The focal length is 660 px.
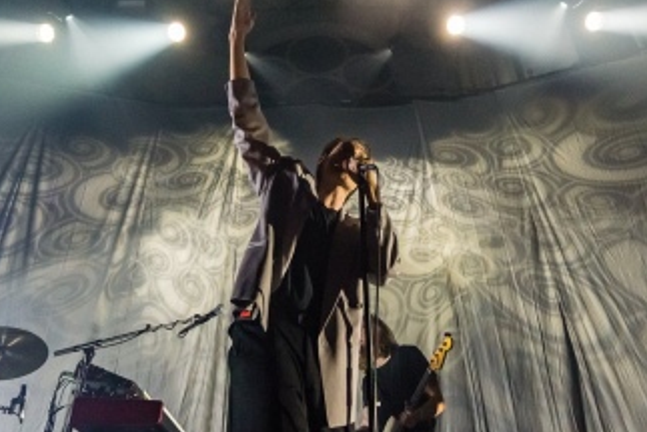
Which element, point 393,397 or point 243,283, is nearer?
point 243,283

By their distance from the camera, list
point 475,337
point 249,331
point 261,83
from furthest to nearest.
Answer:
1. point 261,83
2. point 475,337
3. point 249,331

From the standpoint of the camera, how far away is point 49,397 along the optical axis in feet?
13.1

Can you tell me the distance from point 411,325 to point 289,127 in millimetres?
2285

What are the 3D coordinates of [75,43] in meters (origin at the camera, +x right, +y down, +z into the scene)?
(-2.48, -1.74, 6.51)

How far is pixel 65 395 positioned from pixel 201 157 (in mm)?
2301

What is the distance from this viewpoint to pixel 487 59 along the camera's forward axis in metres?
6.52

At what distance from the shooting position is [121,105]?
19.5 feet

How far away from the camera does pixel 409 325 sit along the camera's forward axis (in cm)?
446

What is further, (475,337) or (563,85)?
(563,85)

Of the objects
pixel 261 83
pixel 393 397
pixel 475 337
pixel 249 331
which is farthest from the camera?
pixel 261 83

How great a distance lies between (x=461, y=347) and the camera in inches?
168

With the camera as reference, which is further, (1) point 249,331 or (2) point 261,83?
(2) point 261,83

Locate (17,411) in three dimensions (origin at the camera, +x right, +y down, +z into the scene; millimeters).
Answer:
(-1706, 1078, 3754)

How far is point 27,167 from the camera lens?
5.34 m

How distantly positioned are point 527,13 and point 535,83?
1123 mm

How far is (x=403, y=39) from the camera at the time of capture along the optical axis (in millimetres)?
6561

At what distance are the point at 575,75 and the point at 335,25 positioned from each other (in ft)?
7.56

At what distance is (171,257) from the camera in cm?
486

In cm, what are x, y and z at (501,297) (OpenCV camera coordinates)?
(121, 54, 450)

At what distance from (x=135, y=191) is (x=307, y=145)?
1.50 m

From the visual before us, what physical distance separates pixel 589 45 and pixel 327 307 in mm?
5592

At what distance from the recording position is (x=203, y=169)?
547 centimetres
